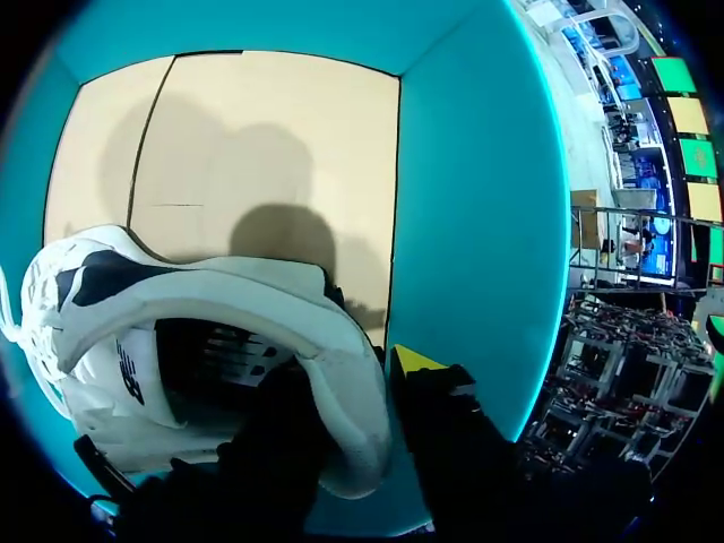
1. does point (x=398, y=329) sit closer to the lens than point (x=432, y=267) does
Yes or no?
No
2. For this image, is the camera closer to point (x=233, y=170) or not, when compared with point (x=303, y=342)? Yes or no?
No
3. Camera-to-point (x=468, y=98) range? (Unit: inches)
4.2in
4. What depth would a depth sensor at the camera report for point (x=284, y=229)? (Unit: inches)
6.2in
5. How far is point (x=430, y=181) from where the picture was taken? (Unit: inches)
5.7in
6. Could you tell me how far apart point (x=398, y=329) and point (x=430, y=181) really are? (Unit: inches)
4.3in
